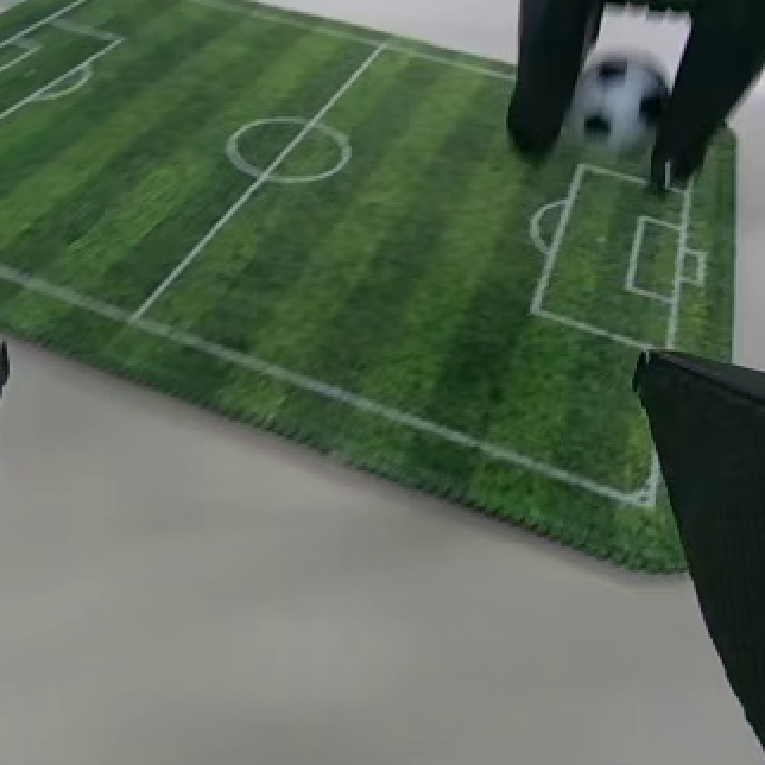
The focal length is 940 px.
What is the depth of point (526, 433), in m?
0.181
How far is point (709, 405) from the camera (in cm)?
9.0
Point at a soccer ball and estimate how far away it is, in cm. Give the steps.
Location: (618, 103)
Opposite edges: (604, 147), (634, 57)
Size in the image = sqrt((634 - 604)^2 + (147 - 57)^2) = 95 px
True size ≈ 2.1 cm
Distance from the camera = focal length * true size / size in the image = 940 * 2.1 / 95 = 20.8 cm
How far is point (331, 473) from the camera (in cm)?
17.3
